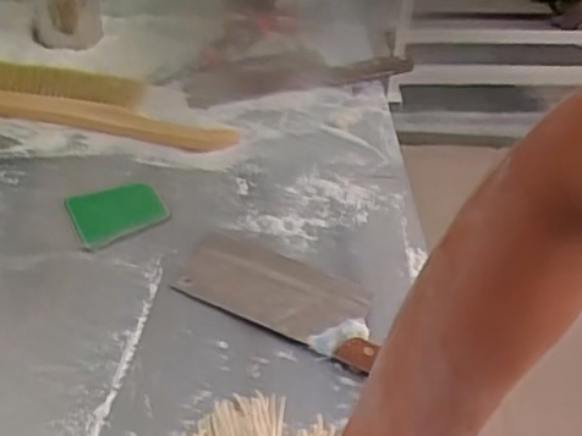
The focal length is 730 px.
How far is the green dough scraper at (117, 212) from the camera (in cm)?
79.5
